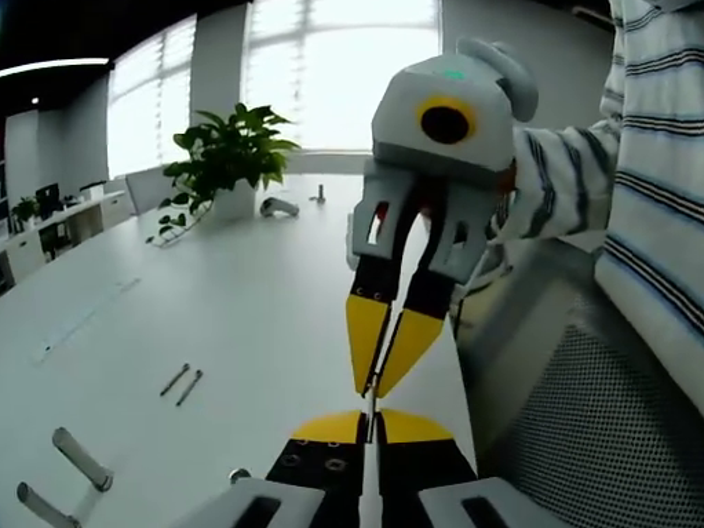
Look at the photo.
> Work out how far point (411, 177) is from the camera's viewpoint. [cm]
Close to 16.0 centimetres.
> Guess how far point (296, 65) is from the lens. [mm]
I'd say 2115 millimetres.
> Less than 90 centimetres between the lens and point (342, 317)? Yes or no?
Yes
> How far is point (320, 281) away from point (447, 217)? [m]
Approximately 0.336 metres.
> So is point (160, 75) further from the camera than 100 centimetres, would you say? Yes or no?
Yes
